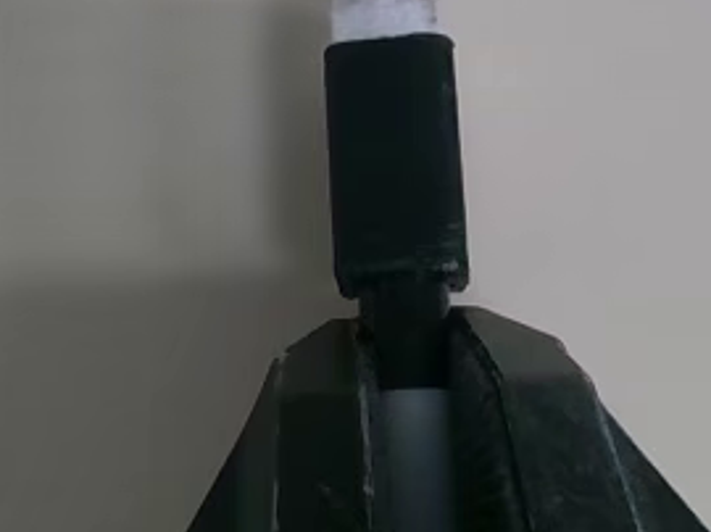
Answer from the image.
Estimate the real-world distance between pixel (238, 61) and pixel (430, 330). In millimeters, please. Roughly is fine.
Roughly 38 mm
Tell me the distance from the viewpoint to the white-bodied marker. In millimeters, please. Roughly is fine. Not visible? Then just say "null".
Roughly 95 mm
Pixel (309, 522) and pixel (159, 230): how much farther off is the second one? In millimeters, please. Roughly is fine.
Roughly 39 mm
